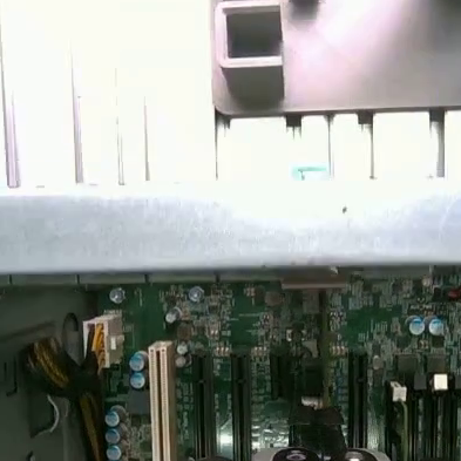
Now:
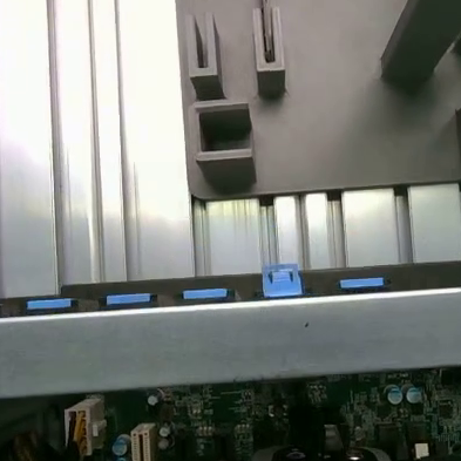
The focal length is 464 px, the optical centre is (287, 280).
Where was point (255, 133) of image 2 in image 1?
[285, 43]
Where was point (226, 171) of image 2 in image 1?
[253, 84]
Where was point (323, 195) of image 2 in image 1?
[353, 116]
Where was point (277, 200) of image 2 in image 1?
[305, 119]
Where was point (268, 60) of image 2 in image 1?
out of view
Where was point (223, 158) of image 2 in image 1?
[251, 66]
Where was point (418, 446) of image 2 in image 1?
[437, 377]
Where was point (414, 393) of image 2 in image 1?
[437, 325]
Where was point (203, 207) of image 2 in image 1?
[227, 124]
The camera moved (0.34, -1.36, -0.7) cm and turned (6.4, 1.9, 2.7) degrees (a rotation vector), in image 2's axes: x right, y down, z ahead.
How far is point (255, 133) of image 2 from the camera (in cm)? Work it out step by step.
Same point in image 1: (285, 43)
Lens distortion: small
Without the rotation = (285, 43) rotated by (-6.4, -1.9, -2.7) degrees = (261, 106)
Shift in y = 106 - 133 = -27 px
Pixels from centre = 106 - 280 = -174 px
Depth = (focal length · move down - pixels from centre · move ahead) / shift = (464 · (-1.36) - (-174) · (-0.7)) / (-27) = (-631.04 - 121.8) / (-27) = -752.84 / (-27) = 27.9 cm
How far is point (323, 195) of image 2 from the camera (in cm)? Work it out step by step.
Same point in image 1: (353, 116)
Lens distortion: small
Without the rotation = (353, 116) rotated by (-6.4, -1.9, -2.7) degrees = (329, 170)
Shift in y = 170 - 195 = -25 px
Pixels from centre = 170 - 280 = -110 px
Depth = (focal length · move down - pixels from centre · move ahead) / shift = (464 · (-1.36) - (-110) · (-0.7)) / (-25) = (-631.04 - 77) / (-25) = -708.04 / (-25) = 28.3 cm
